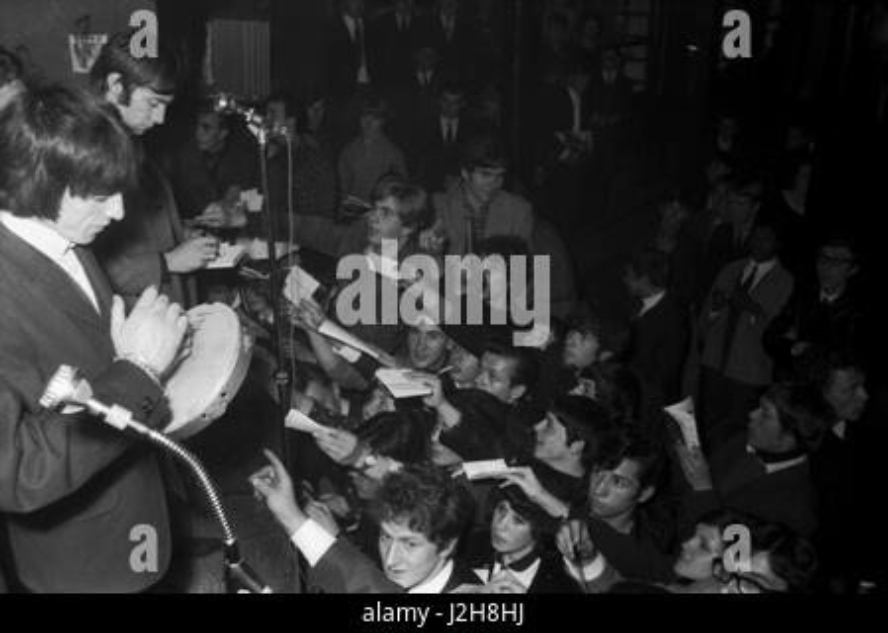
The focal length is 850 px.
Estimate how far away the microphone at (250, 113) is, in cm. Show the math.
Edges: (214, 97), (290, 134)
Real size across the line of sight ~ 25.5 cm
Apparent size = sqrt((290 - 214)**2 + (134 - 97)**2) = 85 px
Distance from the camera = focal length * real size / apparent size = 850 * 25.5 / 85 = 255.0 cm
